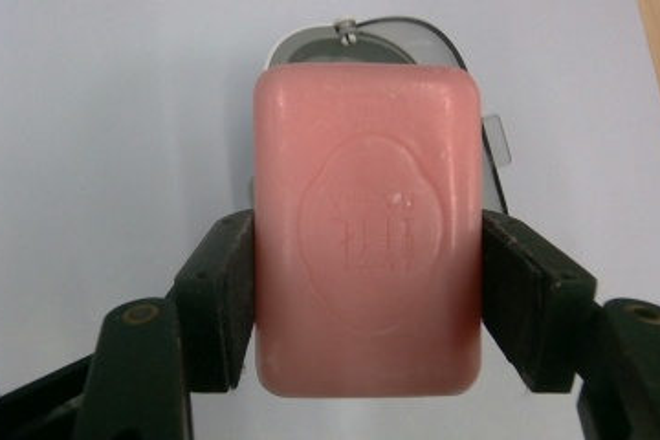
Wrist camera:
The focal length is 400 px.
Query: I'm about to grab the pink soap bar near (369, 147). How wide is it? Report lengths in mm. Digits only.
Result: 50
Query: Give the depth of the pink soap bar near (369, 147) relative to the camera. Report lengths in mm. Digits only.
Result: 86
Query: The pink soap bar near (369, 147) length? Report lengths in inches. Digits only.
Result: 2.9
